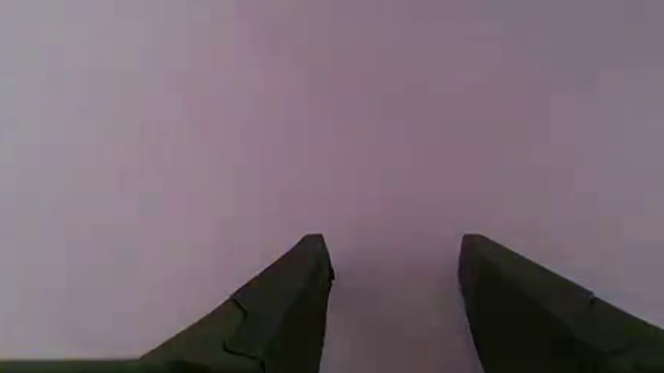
Prompt: Which is farther out, pixel x=496, y=355 or pixel x=643, y=28?
Response: My answer is pixel x=643, y=28.

Prompt: From where this photo was taken, how far away is pixel x=167, y=72?
Response: 14.9 centimeters from the camera.

Prompt: For this image, determine the depth of pixel x=642, y=17.
Response: It's roughly 13.0 centimeters from the lens.

Prompt: I'd like to know how much farther pixel x=337, y=182 is than pixel x=314, y=293 from where the camera is.
Response: Something like 4.1 centimeters.

Prompt: camera to pixel x=475, y=68 distance pls
Response: 13.1 centimeters.

Prompt: What's the length of the vector from pixel x=496, y=355 to pixel x=167, y=72?
Response: Just about 11.9 centimeters.

Prompt: Length of the straight line joining pixel x=475, y=68 and pixel x=643, y=28?
Response: Somewhere around 4.7 centimeters.

